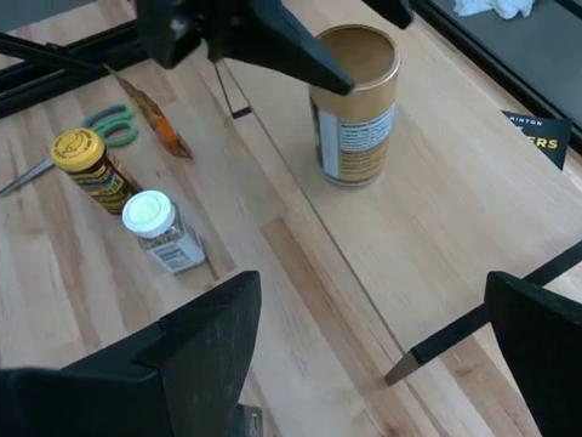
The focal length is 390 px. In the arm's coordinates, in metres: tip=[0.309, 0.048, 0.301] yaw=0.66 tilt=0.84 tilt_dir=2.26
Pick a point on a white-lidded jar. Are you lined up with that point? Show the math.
White-lidded jar: pixel (152, 217)
Spot straight below the gripper: (361, 387)
Error right in the image ≈ -0.189 m
Error up in the image ≈ 0.135 m
Image right, in the arm's axes = (cos(yaw), sin(yaw)) = (cos(0.66), sin(0.66)) = (0.790, 0.613)
Image up, in the arm's axes = (-sin(yaw), cos(yaw)) = (-0.613, 0.790)
Move = error right × image right + error up × image up = -0.189 × (0.790, 0.613) + 0.135 × (-0.613, 0.790) = (-0.232, -0.009) m
New position = tip + move = (0.309, 0.048) + (-0.232, -0.009) = (0.077, 0.039) m
Distance to move = √((-0.232)² + (-0.009)²) = 0.232 m
Lined up (within 0.02 m)? 0.232 ≥ 0.02, so no
